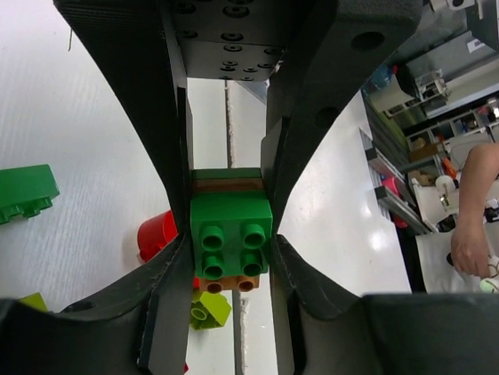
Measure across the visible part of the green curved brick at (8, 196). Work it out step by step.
Real size ≈ 2.7 cm
Opposite edges: (5, 169), (11, 219)
Size in the image = √((11 - 5)² + (219 - 169)²) = 50 px
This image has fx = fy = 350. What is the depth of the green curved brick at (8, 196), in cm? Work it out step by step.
Depth = focal length × real size / size in the image = 350 × 2.7 / 50 = 18.9 cm
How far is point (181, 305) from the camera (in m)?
0.115
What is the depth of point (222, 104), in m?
0.426
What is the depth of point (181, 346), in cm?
11.6
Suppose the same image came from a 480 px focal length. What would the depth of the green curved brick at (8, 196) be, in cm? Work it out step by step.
Depth = focal length × real size / size in the image = 480 × 2.7 / 50 = 25.9 cm
